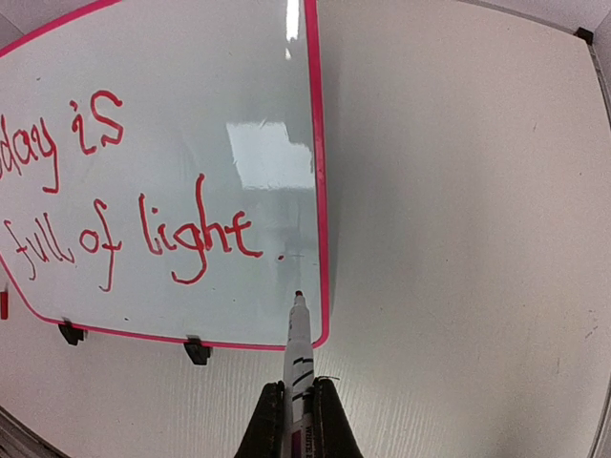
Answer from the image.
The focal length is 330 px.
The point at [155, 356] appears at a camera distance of 30.7 centimetres.
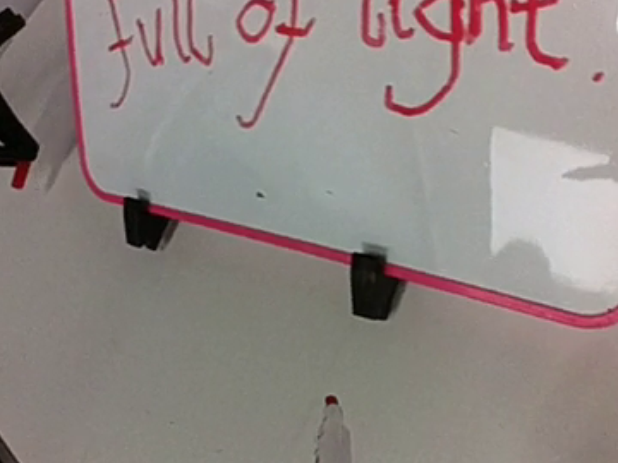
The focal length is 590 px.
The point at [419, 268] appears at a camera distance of 26.5 centimetres.
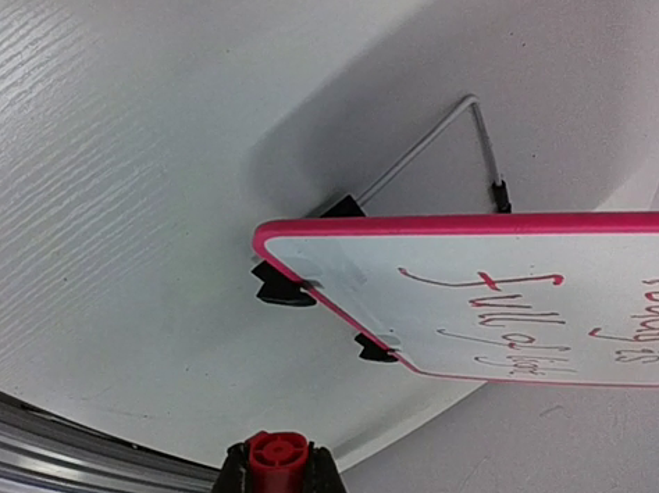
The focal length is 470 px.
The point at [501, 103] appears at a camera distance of 28.0 centimetres.
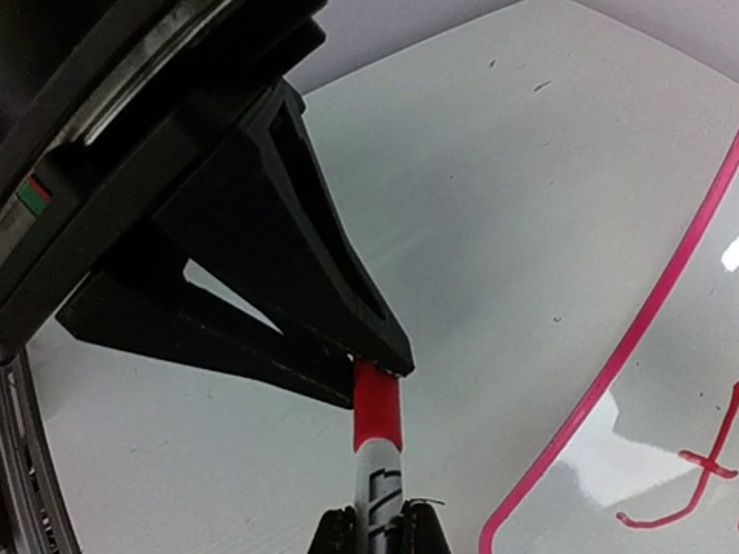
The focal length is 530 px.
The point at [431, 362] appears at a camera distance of 31.4 centimetres.
